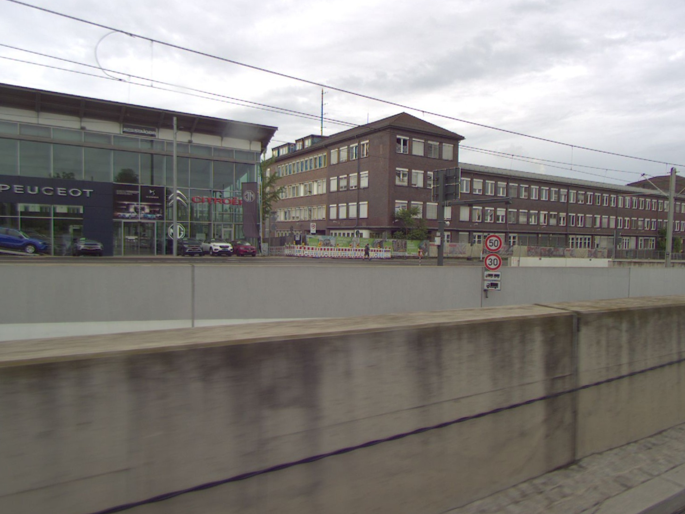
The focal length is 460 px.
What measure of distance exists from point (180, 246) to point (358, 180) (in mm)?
29626

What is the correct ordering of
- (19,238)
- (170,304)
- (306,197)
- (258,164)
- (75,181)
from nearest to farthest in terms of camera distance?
1. (170,304)
2. (19,238)
3. (75,181)
4. (258,164)
5. (306,197)

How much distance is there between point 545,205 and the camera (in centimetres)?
7643

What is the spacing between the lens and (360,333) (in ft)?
45.4

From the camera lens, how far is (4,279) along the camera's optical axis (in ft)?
28.9

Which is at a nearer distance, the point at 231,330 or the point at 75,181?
the point at 231,330

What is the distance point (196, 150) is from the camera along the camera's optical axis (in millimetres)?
42246

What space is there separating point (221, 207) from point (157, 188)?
6.24 metres

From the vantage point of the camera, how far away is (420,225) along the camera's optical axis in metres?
55.5

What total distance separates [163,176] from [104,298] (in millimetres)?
33466

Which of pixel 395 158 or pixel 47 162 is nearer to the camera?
pixel 47 162

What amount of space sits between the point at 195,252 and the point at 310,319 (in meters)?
26.8

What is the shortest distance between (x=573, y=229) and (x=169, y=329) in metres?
83.7

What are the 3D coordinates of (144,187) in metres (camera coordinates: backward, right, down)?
(-39.45, -17.56, -5.91)

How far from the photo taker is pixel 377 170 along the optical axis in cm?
5732

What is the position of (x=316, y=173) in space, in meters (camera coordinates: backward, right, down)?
(-70.09, -4.08, -12.34)

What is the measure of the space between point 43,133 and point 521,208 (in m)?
64.2

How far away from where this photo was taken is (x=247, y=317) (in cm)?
1173

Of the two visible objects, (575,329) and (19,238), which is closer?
(575,329)

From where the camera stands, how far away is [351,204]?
62.2m

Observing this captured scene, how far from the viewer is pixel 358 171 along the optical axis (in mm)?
60854

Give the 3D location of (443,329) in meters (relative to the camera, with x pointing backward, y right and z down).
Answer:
(-15.80, 3.42, 2.38)

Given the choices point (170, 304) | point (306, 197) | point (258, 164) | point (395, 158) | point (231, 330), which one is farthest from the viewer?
point (306, 197)
